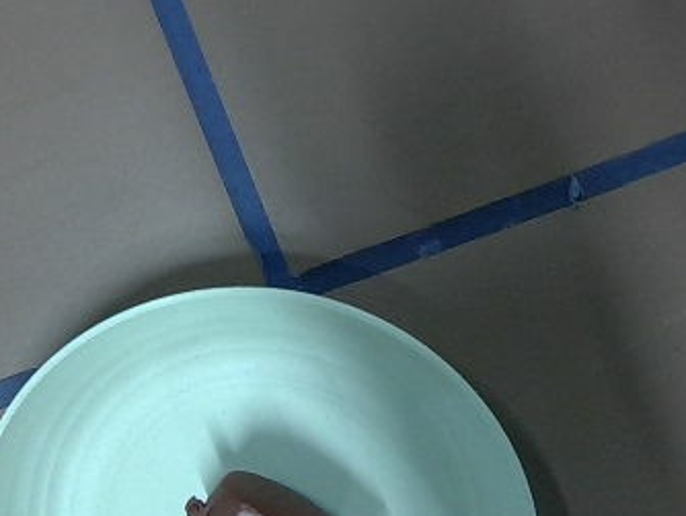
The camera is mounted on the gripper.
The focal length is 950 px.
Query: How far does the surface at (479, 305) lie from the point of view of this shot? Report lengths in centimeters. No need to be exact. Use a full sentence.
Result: Looking through the camera, the surface at (479, 305) is about 33 centimeters away.
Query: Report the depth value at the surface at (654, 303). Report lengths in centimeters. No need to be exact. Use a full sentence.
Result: Along the camera's viewing axis, the surface at (654, 303) is 33 centimeters out.
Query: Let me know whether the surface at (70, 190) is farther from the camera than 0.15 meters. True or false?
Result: true
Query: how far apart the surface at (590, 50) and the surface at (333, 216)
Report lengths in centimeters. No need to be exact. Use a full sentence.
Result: The 3D distance between the surface at (590, 50) and the surface at (333, 216) comes to 10 centimeters.
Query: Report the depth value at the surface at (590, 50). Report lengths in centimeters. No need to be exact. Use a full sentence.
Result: In this image, the depth of the surface at (590, 50) is roughly 32 centimeters.
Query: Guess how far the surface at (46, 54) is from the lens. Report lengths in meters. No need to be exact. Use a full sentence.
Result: From where the picture was taken, the surface at (46, 54) is about 0.33 meters away.
